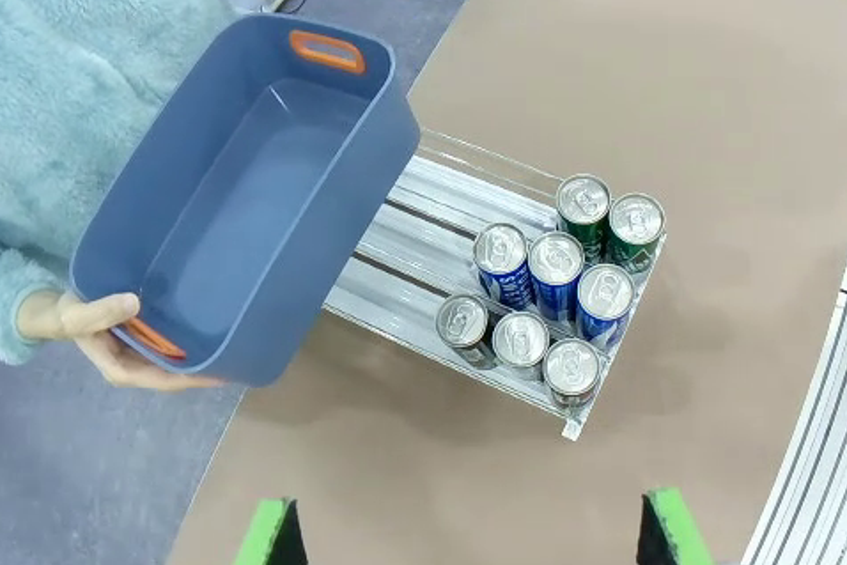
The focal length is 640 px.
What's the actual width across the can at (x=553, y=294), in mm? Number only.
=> 41
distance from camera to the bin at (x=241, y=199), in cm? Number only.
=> 58
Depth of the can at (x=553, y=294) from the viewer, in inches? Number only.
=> 23
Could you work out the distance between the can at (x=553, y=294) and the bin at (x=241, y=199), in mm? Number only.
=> 313
